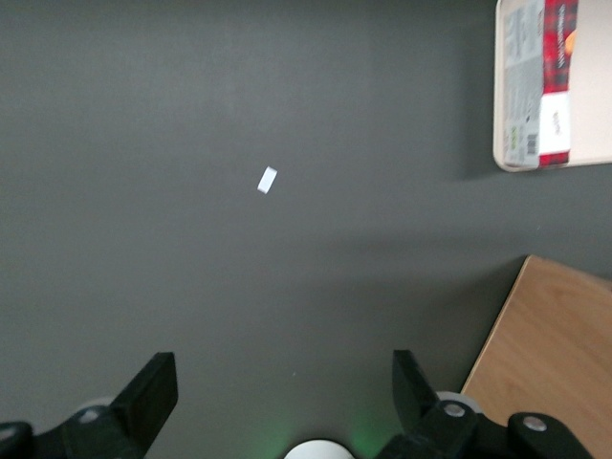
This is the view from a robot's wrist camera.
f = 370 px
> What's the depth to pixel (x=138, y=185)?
59.0 cm.
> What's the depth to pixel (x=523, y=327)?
56.3 cm.
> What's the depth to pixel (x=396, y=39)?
53.8 cm.
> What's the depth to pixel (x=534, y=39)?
46.6 cm.
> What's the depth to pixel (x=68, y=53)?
54.6 cm.
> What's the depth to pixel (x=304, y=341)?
65.3 cm.
